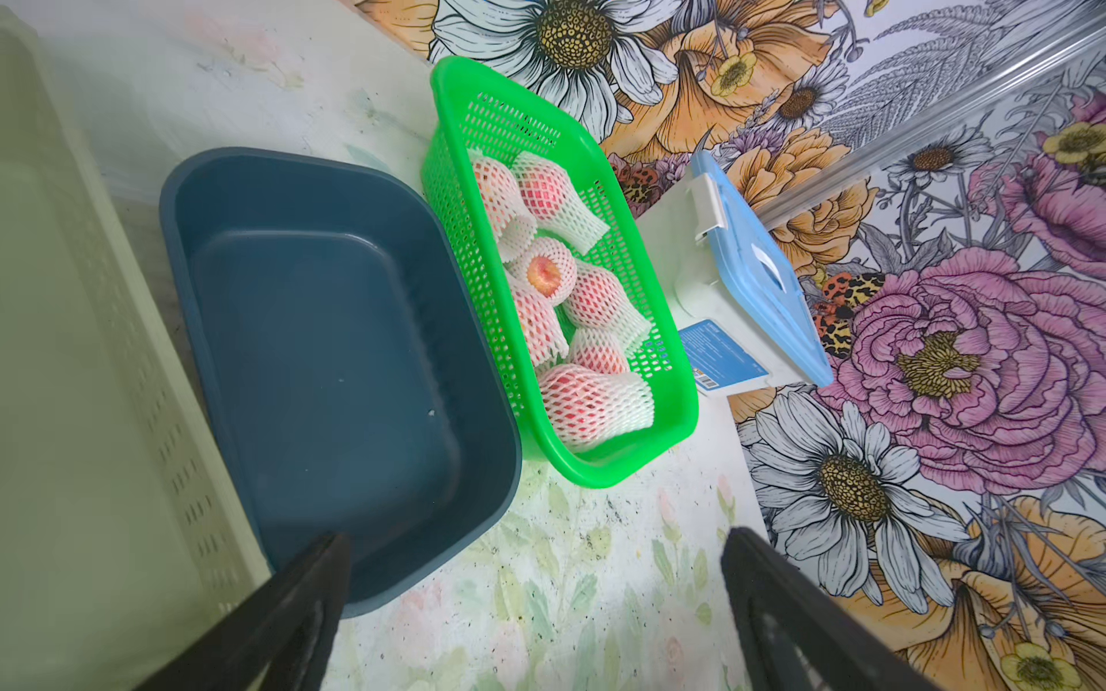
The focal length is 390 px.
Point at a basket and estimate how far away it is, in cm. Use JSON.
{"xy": [493, 118], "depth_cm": 41.5}
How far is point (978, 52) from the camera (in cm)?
58.3
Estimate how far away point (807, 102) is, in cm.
62.6
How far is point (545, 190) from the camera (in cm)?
43.9
